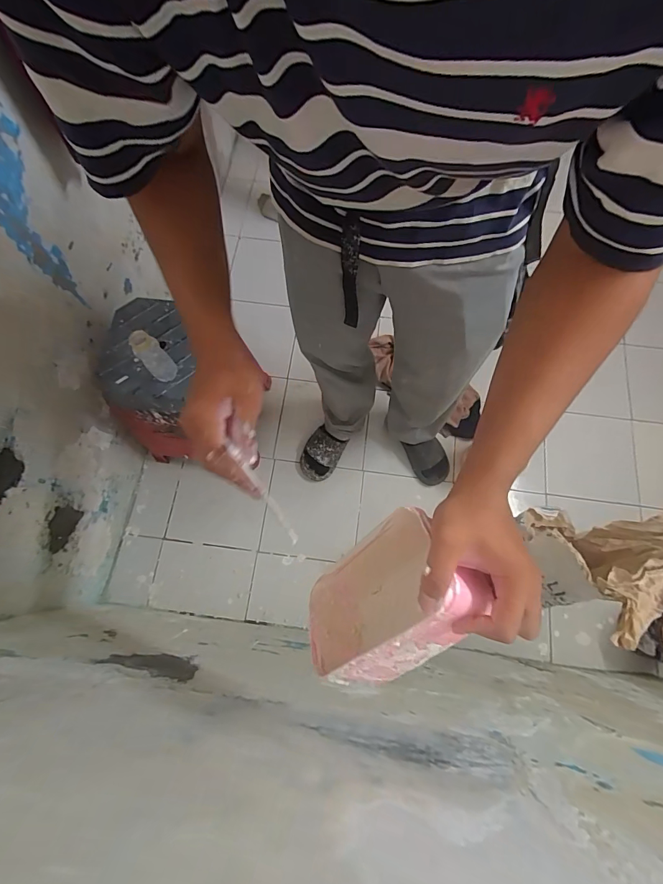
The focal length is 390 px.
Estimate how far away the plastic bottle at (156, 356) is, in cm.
83.1
